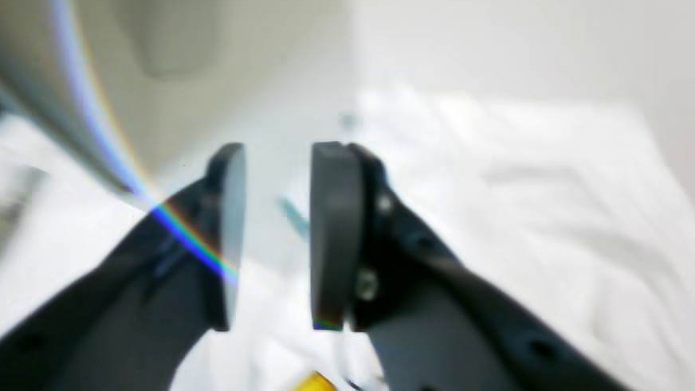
<question>I want to know how far pixel (484,44) is from the camera.</question>
<answer>Around 0.382 m.</answer>
<question>Please report the distance between the lens and pixel (562,229).</question>
<answer>That's 0.340 m.</answer>
<question>At what distance from the camera does pixel (257,65) appear?</question>
<answer>The camera is 0.379 m from pixel (257,65).</answer>
<question>From the camera, how far is pixel (11,293)?</question>
<answer>Looks like 0.304 m.</answer>
<question>From where the camera is, is pixel (533,295) the more distant one compared to pixel (425,330)?</question>
<answer>yes</answer>
<question>Pixel (534,217) is how far from pixel (425,330)?</question>
<answer>My estimate is 0.288 m.</answer>
